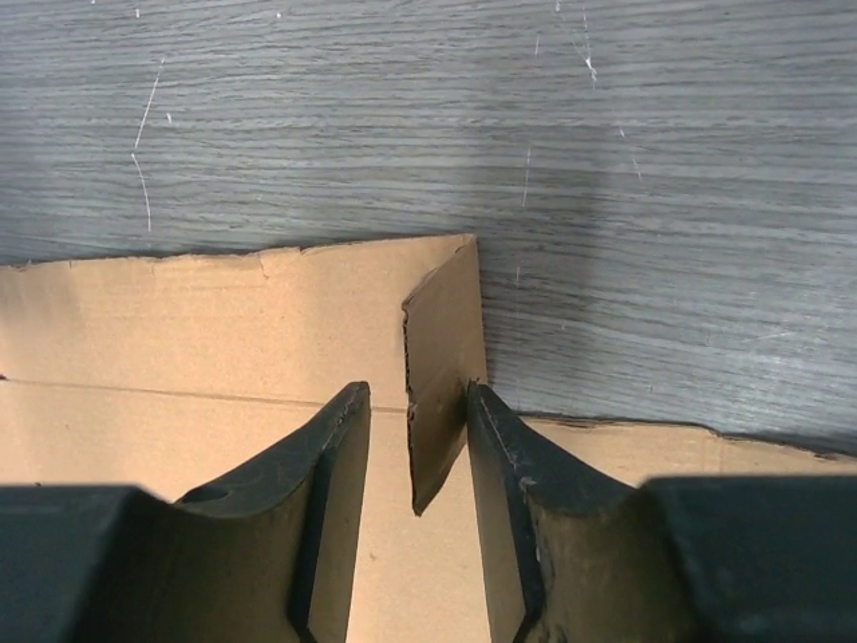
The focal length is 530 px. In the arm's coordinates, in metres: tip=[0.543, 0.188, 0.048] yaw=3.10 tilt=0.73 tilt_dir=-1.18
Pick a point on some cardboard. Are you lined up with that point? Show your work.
Cardboard: at (156, 371)
Going straight down, the gripper lands at: (444, 363)
Gap right in the picture: about -0.131 m
Gap up in the picture: about -0.017 m
Picture right, in the arm's axes = (cos(yaw), sin(yaw)) = (cos(3.10), sin(3.10)) = (-0.999, 0.042)
Picture up, in the arm's axes = (-sin(yaw), cos(yaw)) = (-0.042, -0.999)
Move = gap right * picture right + gap up * picture up = -0.131 * (-0.999, 0.042) + (-0.017) * (-0.042, -0.999) = (0.132, 0.011) m
New position = tip + move = (0.543, 0.188) + (0.132, 0.011) = (0.675, 0.199) m
Distance to move = sqrt(0.132^2 + 0.011^2) = 0.132 m
Lined up (within 0.02 m)? 0.132 >= 0.02, so no
